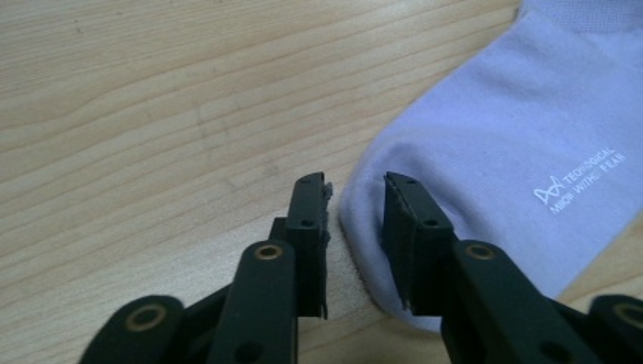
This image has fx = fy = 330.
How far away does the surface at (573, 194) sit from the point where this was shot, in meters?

~0.114 meters

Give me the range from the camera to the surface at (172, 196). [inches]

~4.7 inches

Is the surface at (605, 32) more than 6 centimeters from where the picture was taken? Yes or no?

yes

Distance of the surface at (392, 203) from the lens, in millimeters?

~85 millimeters

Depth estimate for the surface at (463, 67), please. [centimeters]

~13.1 centimeters

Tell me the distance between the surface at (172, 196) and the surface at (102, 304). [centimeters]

~4.0 centimeters

